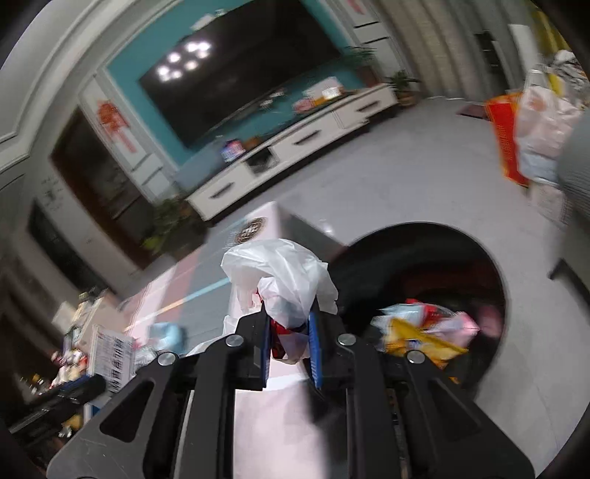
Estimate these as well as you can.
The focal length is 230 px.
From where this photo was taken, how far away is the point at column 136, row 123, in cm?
It's roughly 162.8 centimeters from the lens.
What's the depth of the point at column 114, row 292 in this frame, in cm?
I'd estimate 271.5 centimeters.
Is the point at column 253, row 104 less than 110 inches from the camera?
yes
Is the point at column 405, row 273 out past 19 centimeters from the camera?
yes
